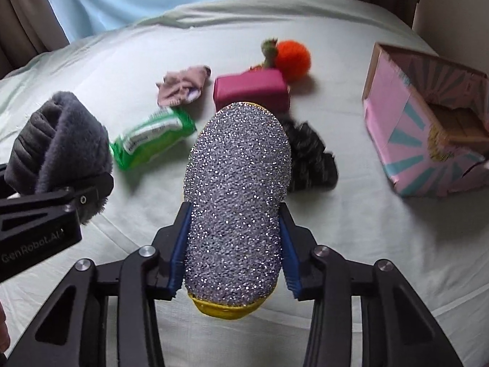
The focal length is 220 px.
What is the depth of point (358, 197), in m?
0.199
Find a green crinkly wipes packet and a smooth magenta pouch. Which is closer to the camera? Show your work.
Green crinkly wipes packet: pixel (152, 137), depth: about 23.8 cm
Smooth magenta pouch: pixel (250, 91), depth: about 26.7 cm
Depths: 23.8 < 26.7
Closer: green crinkly wipes packet
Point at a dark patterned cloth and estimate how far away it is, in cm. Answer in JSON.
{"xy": [309, 155], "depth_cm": 20.0}
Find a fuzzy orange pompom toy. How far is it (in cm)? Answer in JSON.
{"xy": [291, 56], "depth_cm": 29.1}
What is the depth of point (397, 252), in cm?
15.3
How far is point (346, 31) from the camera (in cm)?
43.2
